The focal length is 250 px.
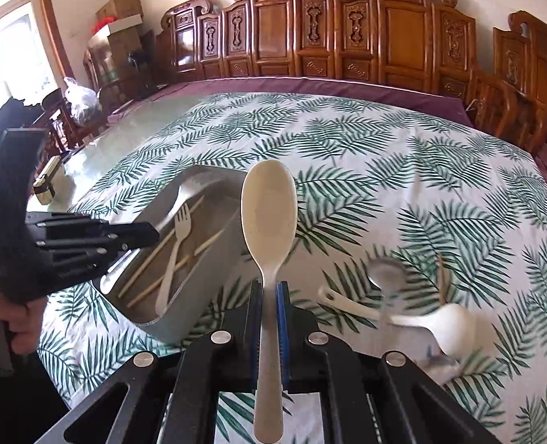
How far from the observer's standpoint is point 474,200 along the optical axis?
280 mm

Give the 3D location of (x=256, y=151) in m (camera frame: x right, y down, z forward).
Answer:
(-0.030, -0.125, 0.427)

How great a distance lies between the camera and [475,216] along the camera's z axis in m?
0.262

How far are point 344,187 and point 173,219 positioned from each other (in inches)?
9.30

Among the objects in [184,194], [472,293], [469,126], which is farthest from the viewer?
[469,126]

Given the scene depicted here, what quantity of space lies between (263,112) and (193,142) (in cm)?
18.2

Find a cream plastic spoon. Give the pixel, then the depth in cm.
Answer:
(269, 214), 14.2 cm

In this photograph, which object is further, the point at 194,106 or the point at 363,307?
the point at 194,106

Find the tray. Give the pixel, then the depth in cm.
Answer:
(206,275), 22.2 cm

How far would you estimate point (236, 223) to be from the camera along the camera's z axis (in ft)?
0.821

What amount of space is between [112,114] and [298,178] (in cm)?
160.9

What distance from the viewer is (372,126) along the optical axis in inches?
17.63

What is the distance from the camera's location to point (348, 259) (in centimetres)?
25.3

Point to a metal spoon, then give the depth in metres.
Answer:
(387, 275), 0.233 metres

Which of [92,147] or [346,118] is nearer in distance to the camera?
[346,118]

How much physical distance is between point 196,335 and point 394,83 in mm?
1234

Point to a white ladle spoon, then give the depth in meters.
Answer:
(444,321), 0.168 meters

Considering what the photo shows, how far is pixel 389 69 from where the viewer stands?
36.05 inches

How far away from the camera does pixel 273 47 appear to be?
3.698ft

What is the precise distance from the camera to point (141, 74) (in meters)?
1.443

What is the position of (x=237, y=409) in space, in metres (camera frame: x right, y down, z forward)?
(-0.029, 0.156, 0.164)
